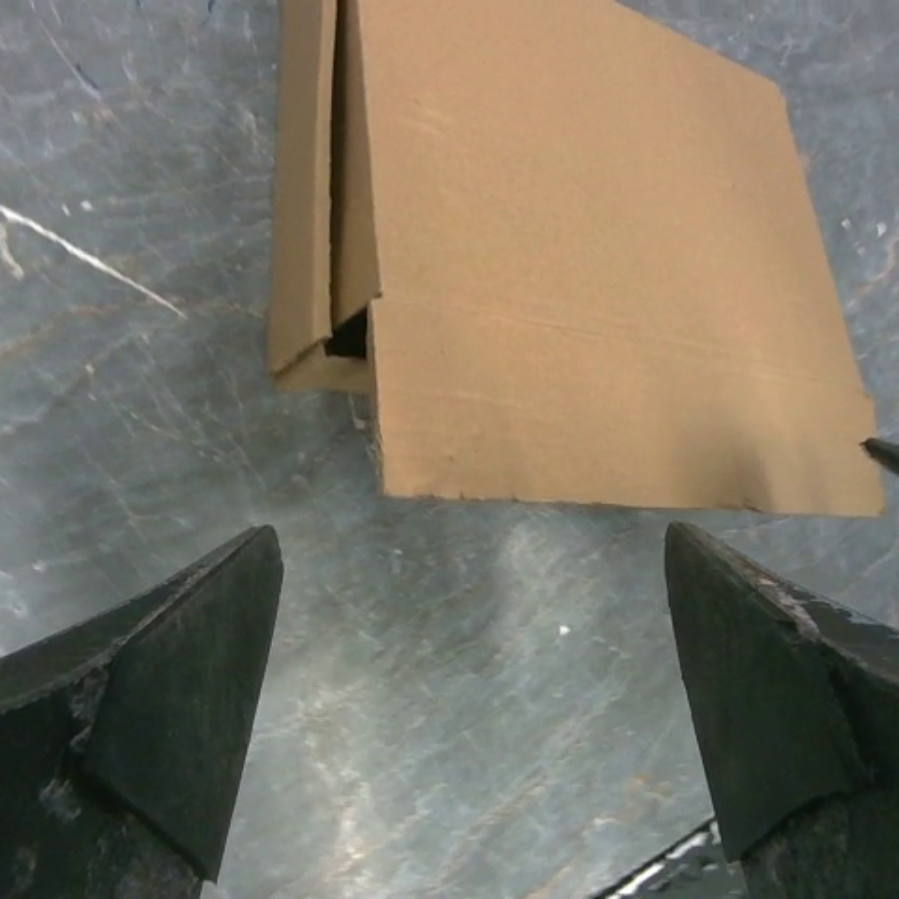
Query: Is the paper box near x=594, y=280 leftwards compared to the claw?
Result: no
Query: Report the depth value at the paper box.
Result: roughly 26.5cm
